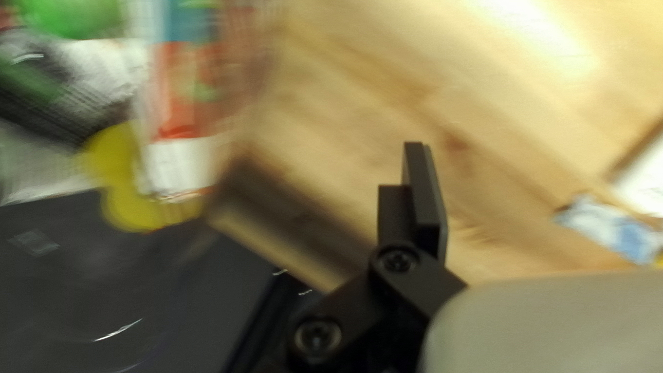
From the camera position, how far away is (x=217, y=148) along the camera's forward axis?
0.297 m

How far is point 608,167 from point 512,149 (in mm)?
76

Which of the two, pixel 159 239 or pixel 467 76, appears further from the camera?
pixel 159 239

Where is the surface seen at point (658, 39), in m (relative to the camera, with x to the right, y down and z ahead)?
(0.217, -0.097, 0.326)

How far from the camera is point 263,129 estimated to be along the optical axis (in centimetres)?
49.3

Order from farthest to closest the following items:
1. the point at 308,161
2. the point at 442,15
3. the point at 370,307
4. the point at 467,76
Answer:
the point at 308,161
the point at 467,76
the point at 442,15
the point at 370,307

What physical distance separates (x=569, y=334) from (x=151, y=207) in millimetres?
359

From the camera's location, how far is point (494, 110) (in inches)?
15.78

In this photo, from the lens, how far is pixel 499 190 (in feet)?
1.481

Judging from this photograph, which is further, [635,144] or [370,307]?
[635,144]

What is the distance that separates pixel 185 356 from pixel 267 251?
0.141 m

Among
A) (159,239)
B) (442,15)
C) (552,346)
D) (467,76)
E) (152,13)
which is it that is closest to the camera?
(552,346)

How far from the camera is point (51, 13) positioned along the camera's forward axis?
27.9 cm

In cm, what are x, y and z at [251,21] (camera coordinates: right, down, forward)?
(-5.4, -11.2, 34.9)

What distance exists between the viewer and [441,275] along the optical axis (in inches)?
3.87

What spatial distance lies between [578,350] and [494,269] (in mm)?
478

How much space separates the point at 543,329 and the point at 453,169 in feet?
1.290

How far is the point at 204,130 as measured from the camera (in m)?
0.284

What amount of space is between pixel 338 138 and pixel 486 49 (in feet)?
0.519

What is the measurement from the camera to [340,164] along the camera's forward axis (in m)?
0.491

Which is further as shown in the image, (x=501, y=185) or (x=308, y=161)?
(x=308, y=161)

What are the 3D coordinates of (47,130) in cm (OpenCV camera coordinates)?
(-19.8, -4.0, 37.5)

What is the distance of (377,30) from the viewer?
1.277 ft
